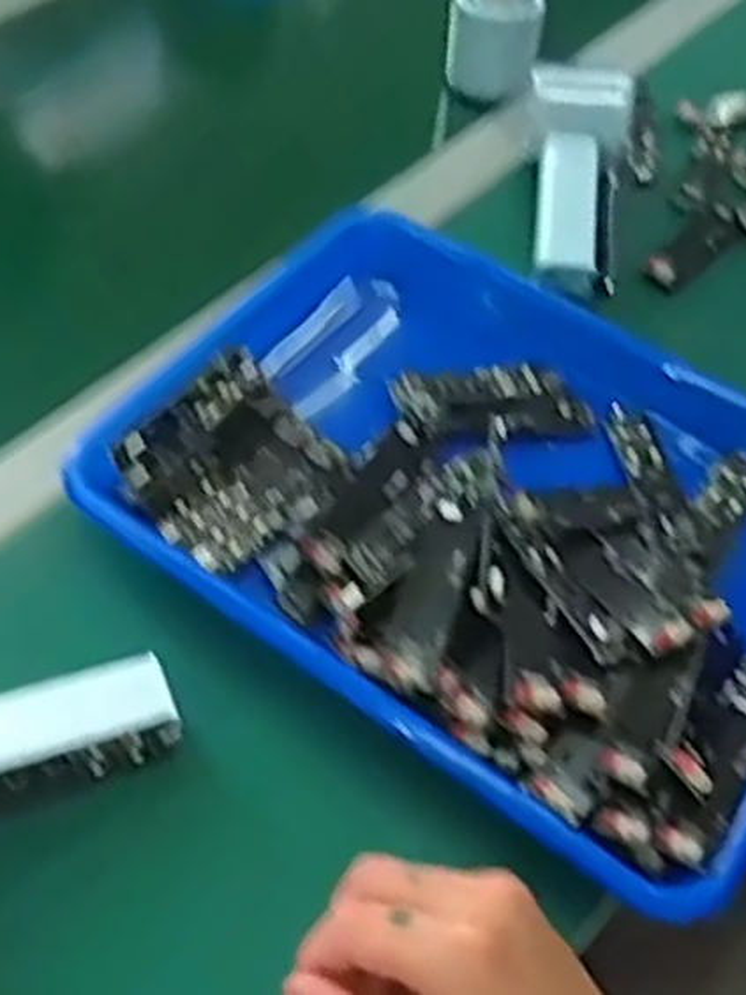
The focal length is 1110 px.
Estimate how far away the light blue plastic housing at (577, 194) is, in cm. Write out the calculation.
Opposite edges: (585, 67), (563, 290)
Actual size ≈ 12.8 cm
Apparent size = √((585 − 563)² + (290 − 67)²) = 224 px
Distance = focal length × actual size ÷ apparent size = 1110 × 12.8 ÷ 224 = 63.4 cm
